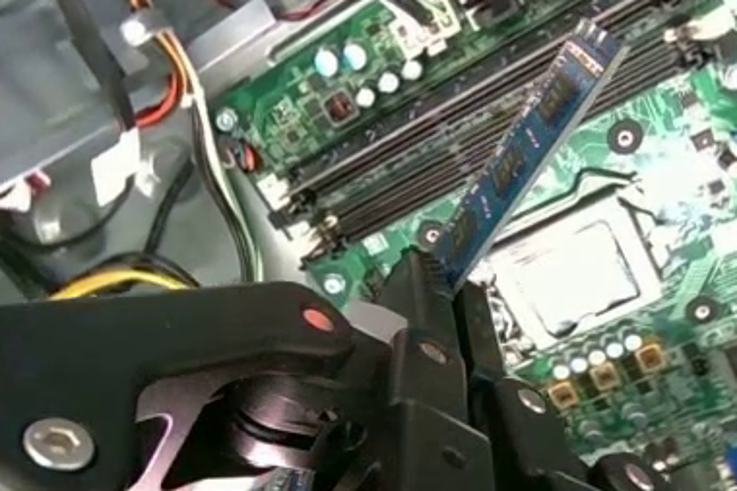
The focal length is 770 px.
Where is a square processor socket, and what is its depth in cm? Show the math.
Position in the image: (578, 270)
Opposite edges: (505, 302), (642, 241)
Size in the image = √((642 − 505)² + (302 − 241)²) = 150 px
True size ≈ 5.4 cm
Distance from the camera = focal length × true size / size in the image = 770 × 5.4 / 150 = 27.7 cm
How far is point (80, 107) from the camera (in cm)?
20.1
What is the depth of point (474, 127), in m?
0.262
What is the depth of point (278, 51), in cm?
26.9
